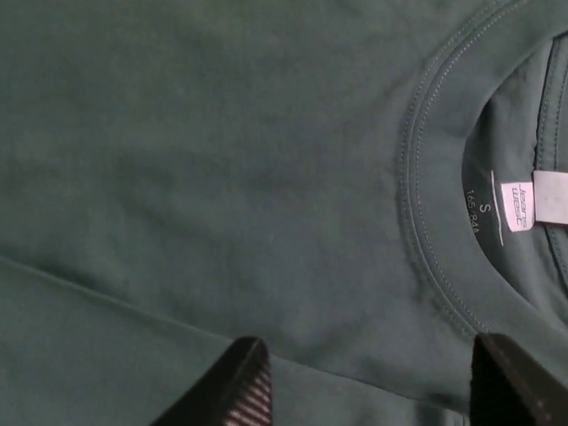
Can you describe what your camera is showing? A dark grey-green garment lies spread out, with part of its round collar and a small label at the right and two dark gripper fingers at the bottom edge.
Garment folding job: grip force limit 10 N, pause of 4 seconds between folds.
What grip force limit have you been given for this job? 10 N
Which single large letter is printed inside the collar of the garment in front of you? The letter S
how far between the neckline near x=443, y=234 and point x=177, y=143
Answer in inches. 4.4
Estimate how far point x=442, y=152 lies from point x=125, y=273 in the physical scene. Answer in inches. 5.3
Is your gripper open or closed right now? It is open
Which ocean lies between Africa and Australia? The Indian Ocean lies between Africa and Australia.
